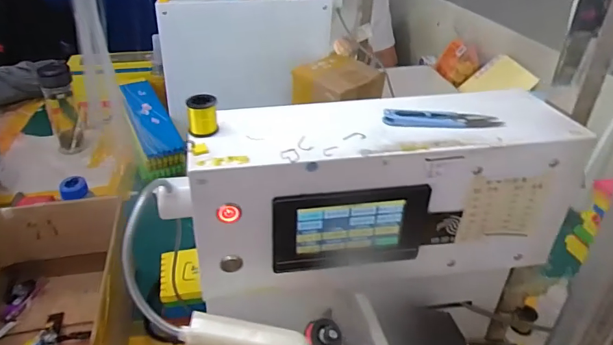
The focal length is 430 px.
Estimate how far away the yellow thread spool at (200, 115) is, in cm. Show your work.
Opposite edges: (202, 94), (202, 137)
Actual span: about 3.8 cm
Span in the image = 137 - 94 = 43 px
Depth = focal length * actual span / span in the image = 430 * 3.8 / 43 = 38.0 cm
